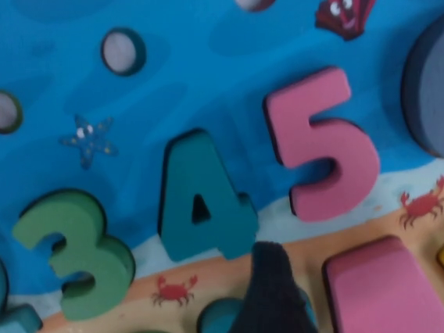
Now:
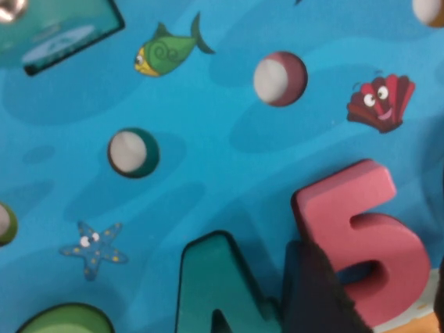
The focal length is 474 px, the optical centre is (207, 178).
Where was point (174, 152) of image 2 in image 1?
[160, 53]
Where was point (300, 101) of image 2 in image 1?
[273, 7]
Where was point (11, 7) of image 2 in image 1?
out of view
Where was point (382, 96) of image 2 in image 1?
[347, 5]
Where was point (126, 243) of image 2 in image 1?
[116, 136]
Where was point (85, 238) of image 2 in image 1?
[81, 129]
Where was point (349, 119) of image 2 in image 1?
[316, 26]
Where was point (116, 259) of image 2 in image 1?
[107, 150]
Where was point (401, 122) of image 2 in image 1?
[363, 31]
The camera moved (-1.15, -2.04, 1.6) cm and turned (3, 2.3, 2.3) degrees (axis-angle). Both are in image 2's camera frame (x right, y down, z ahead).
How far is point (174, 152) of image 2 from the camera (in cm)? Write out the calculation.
In image 1: (160, 53)
Lens distortion: small
Corrected for the turn = (160, 53) rotated by (-3, -2.3, -2.3) degrees = (137, 81)
Shift in y = 81 − 152 = -71 px
Pixels from centre = 81 − 178 = -97 px
Depth = (focal length × move down − pixels from centre × move ahead) / shift = (474 × (-2.04) − (-97) × 1.6) / (-71) = (-966.96 − (-155.2)) / (-71) = -811.76 / (-71) = 11.4 cm
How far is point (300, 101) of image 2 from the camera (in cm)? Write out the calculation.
In image 1: (273, 7)
Lens distortion: small
Corrected for the turn = (273, 7) rotated by (-3, -2.3, -2.3) degrees = (246, 33)
Shift in y = 33 − 101 = -68 px
Pixels from centre = 33 − 178 = -145 px
Depth = (focal length × move down − pixels from centre × move ahead) / shift = (474 × (-2.04) − (-145) × 1.6) / (-68) = (-966.96 − (-232)) / (-68) = -734.96 / (-68) = 10.8 cm
